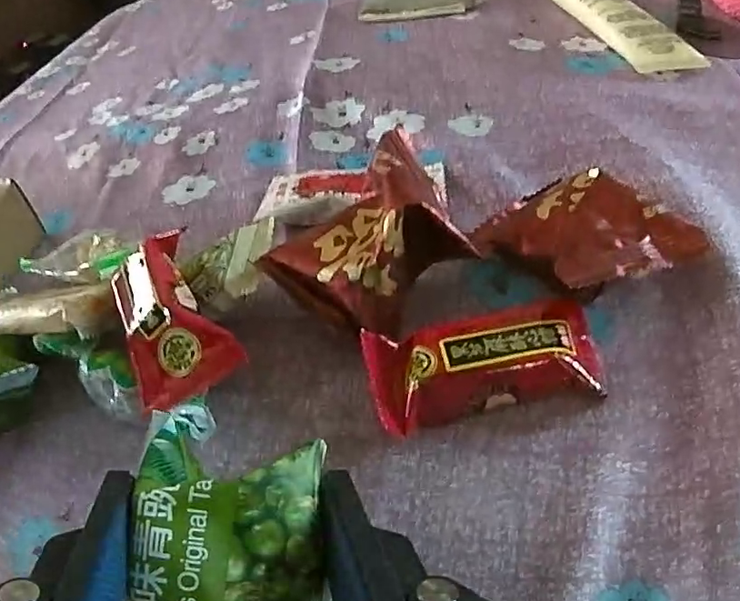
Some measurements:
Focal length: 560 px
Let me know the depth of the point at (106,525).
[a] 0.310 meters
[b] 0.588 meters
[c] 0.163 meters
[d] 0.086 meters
[d] 0.086 meters
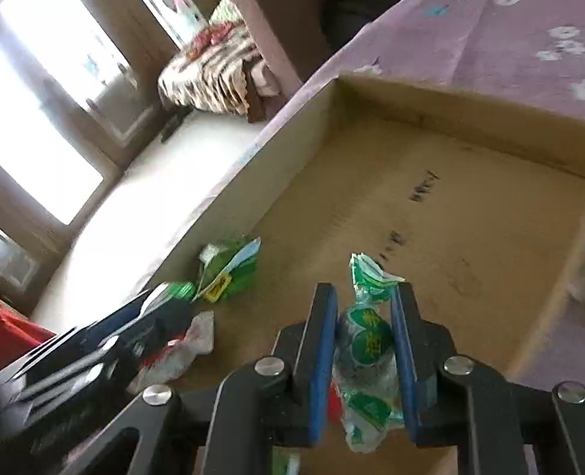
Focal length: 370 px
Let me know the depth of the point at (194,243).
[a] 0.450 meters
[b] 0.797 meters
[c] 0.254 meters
[c] 0.254 meters
